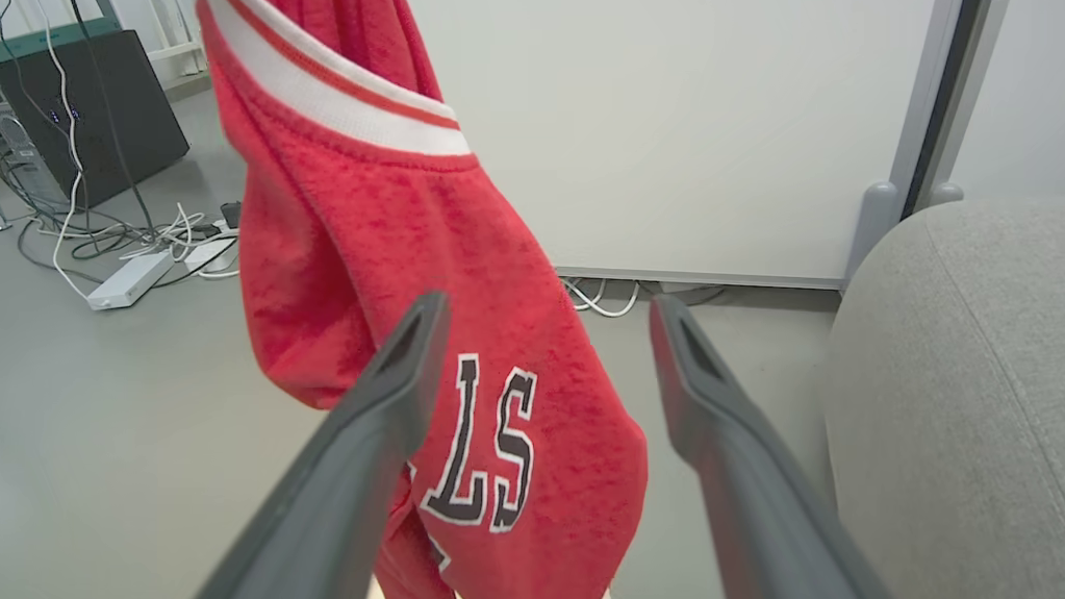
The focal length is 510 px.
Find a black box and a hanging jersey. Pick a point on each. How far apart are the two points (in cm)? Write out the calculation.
Black box: at (90, 109), depth ≈ 151.1 cm
Hanging jersey: at (390, 225), depth ≈ 13.2 cm
Offset across the image ≈ 148.4 cm
Depth offset = 151.1 − 13.2 = 137.9 cm
Straight-line distance = √(offset across the image² + depth offset²) = √(148.4² + 137.9²) = 202.6 cm
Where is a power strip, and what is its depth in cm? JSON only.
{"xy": [128, 278], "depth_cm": 111.2}
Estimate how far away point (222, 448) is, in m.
0.72
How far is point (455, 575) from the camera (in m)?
0.18
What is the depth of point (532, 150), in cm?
77.2
